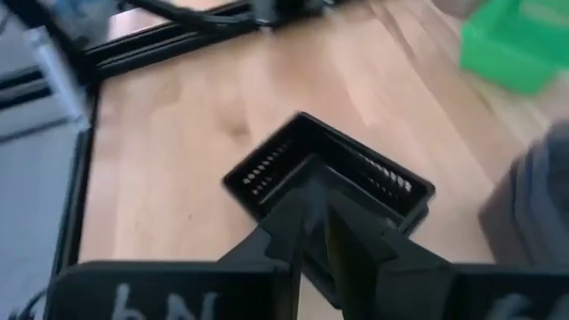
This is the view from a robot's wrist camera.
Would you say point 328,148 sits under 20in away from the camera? yes
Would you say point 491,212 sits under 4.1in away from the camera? no
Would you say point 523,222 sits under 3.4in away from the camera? no
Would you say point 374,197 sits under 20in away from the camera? yes
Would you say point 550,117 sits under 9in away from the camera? no
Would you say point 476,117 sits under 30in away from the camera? yes
